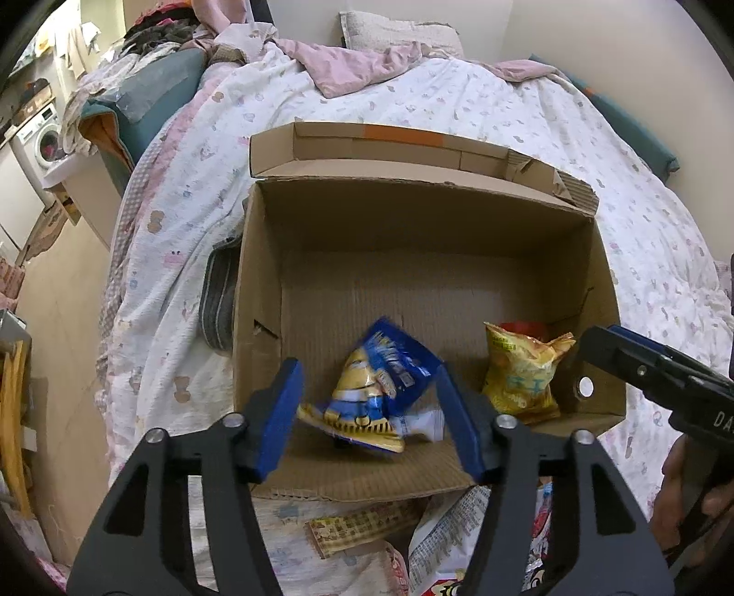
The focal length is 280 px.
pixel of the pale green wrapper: no pale green wrapper in this image
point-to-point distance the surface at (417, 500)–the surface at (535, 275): 255 mm
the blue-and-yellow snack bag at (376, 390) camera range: 183 mm
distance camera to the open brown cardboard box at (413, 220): 210 mm
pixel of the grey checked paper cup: no grey checked paper cup in this image
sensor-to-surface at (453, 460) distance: 162 mm
